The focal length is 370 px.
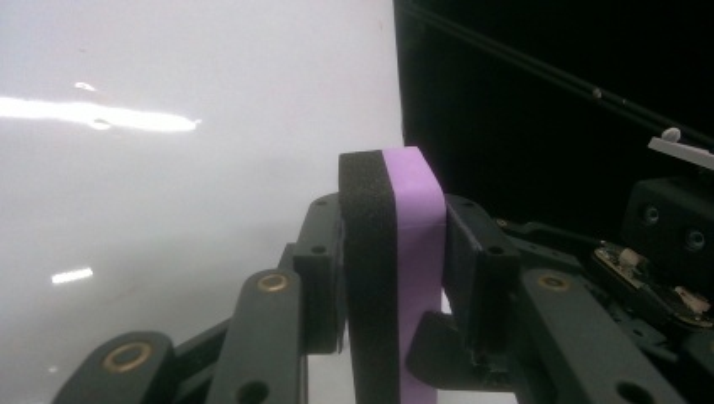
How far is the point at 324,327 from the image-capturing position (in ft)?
0.254

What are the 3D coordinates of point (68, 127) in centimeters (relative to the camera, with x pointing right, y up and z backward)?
(-11.6, 3.0, -14.5)

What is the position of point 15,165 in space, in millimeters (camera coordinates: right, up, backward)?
(-124, 13, -132)

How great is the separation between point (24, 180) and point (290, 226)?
12.9 cm

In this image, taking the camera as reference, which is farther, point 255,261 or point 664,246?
point 255,261

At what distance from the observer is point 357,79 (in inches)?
11.95

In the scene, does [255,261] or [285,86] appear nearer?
[255,261]

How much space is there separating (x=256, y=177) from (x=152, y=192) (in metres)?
0.059

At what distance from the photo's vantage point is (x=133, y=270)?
160mm

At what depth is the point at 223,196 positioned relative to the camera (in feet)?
0.646

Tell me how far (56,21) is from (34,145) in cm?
5.2

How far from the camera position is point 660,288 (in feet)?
0.470

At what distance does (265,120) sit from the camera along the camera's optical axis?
22.3 cm

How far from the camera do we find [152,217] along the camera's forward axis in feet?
0.550

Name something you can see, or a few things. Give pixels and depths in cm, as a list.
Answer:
- eraser [396, 253]: 9.2 cm

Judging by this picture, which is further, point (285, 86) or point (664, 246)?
point (285, 86)

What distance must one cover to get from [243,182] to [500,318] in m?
0.166

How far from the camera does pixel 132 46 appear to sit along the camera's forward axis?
0.166 metres
